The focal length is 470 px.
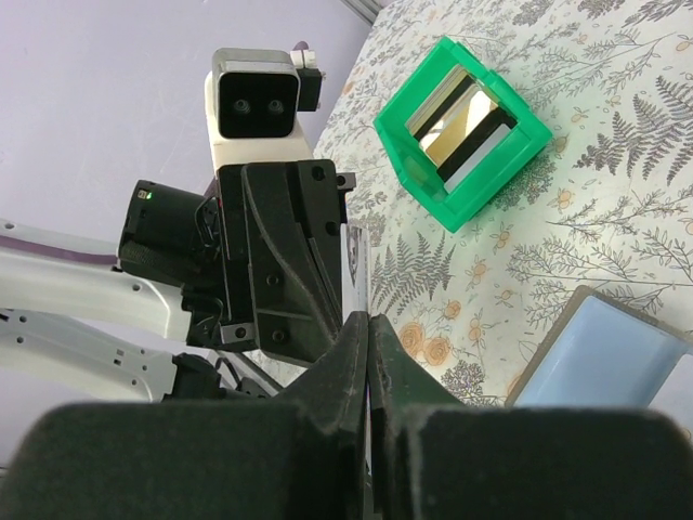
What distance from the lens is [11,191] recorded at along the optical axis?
28.14 inches

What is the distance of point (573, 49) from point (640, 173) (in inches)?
7.06

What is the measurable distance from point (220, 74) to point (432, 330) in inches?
11.43

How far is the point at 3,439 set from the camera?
735 mm

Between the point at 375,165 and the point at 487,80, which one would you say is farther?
the point at 375,165

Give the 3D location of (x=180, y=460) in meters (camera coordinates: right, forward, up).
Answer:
(-0.011, 0.032, -0.013)

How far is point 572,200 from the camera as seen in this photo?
1.201ft

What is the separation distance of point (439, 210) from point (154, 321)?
25.6 centimetres

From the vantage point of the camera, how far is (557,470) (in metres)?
0.030

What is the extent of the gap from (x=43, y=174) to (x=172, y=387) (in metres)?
0.435

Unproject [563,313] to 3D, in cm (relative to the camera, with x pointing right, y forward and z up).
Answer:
(15.3, 32.1, -3.8)

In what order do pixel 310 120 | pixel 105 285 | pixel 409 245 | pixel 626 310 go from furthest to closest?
pixel 310 120 → pixel 409 245 → pixel 105 285 → pixel 626 310

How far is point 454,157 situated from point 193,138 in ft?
1.717

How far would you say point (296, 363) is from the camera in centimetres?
23.7

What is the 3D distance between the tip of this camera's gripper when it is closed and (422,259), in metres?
0.349

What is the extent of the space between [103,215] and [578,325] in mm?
732

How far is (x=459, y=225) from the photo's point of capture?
0.425 meters

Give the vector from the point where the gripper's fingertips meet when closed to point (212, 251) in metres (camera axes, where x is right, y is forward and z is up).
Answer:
(-0.096, 0.168, 0.025)

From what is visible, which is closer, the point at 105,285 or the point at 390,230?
the point at 105,285

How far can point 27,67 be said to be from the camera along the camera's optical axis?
27.97 inches

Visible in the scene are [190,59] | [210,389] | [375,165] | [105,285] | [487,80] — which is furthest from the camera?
[190,59]

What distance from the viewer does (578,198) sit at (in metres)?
0.362

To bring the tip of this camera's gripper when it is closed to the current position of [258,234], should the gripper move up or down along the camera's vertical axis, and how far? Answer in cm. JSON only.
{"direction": "up", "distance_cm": 3.3}

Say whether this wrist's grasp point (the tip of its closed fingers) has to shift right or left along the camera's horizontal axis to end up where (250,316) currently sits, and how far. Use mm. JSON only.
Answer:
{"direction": "left", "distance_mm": 61}

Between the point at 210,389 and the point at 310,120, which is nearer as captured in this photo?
the point at 210,389

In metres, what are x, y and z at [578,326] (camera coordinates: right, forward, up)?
(0.154, 0.300, -0.044)

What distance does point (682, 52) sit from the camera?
340 mm
